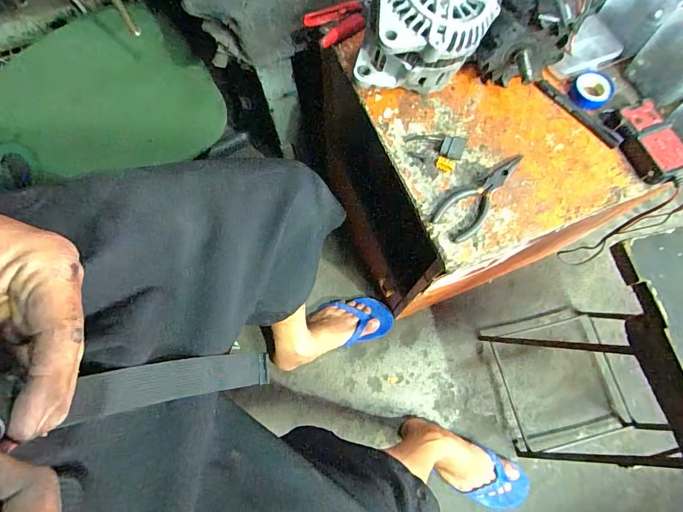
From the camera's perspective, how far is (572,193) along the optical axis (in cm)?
49.4

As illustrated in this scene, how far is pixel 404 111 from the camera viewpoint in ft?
1.756

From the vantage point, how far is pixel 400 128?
0.525 metres

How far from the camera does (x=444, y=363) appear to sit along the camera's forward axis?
0.912 m

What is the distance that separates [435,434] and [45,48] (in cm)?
113.0

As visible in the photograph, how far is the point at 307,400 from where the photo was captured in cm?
88.7

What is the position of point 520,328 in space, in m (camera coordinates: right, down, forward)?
(0.428, 0.173, 0.926)

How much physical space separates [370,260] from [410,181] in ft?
1.580

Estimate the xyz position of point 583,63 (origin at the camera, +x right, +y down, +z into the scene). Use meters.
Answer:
(0.330, -0.262, 0.528)

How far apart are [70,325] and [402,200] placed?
0.767 meters

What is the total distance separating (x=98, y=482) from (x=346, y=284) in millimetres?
713

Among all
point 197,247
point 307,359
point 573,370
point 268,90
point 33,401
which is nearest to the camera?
point 33,401

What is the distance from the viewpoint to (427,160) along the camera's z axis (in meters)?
0.506

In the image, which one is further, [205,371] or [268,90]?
[268,90]

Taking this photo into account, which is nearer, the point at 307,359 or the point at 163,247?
the point at 163,247

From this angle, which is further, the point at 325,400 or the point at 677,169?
the point at 325,400

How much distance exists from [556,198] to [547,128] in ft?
0.347

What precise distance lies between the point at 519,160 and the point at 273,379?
0.679 m

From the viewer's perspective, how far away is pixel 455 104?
1.772 feet

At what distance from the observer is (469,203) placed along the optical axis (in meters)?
0.491

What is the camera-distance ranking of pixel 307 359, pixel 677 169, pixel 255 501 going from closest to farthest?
pixel 255 501, pixel 677 169, pixel 307 359

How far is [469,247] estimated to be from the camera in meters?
0.471

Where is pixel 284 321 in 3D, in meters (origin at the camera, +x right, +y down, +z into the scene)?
(-0.105, 0.121, 0.712)
